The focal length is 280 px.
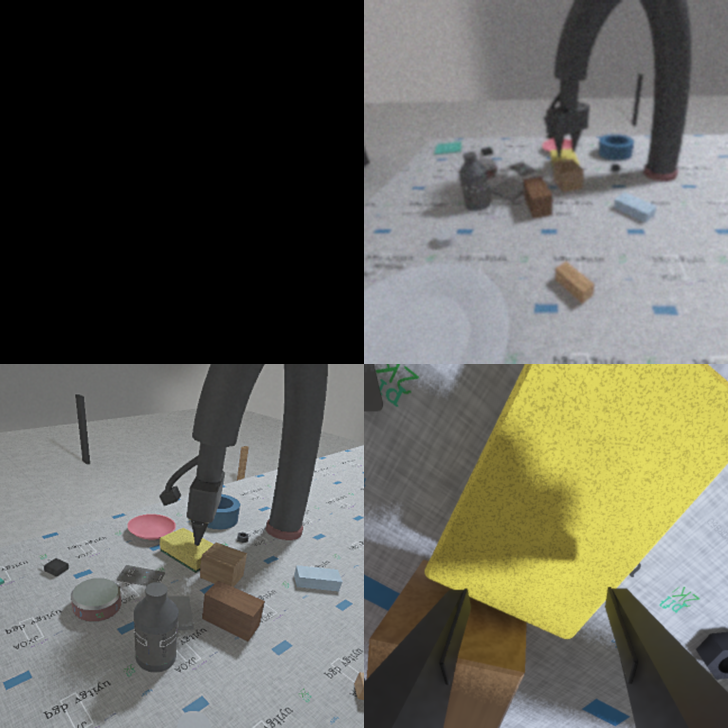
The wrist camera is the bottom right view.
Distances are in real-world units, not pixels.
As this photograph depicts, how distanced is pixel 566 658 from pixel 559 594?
0.088 meters

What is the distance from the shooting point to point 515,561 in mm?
110

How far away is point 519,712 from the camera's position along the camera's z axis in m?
0.212

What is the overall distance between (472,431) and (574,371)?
55mm

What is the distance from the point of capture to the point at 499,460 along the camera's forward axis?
92mm

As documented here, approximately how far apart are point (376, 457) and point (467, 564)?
0.066 m

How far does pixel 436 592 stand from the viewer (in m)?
0.129

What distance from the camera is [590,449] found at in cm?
9.2

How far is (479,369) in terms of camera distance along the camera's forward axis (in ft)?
0.358

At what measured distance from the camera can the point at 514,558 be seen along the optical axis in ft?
0.358

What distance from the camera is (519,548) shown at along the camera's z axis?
10.7 centimetres

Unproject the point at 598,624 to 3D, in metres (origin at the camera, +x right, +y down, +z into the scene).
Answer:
(0.032, 0.048, 0.174)

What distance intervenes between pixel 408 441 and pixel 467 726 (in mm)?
127

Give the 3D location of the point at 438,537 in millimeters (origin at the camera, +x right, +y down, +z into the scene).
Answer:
(-55, -4, 142)

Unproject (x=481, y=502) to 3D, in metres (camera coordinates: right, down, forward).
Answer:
(-0.023, -0.015, 0.098)

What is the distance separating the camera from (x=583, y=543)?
0.108 m
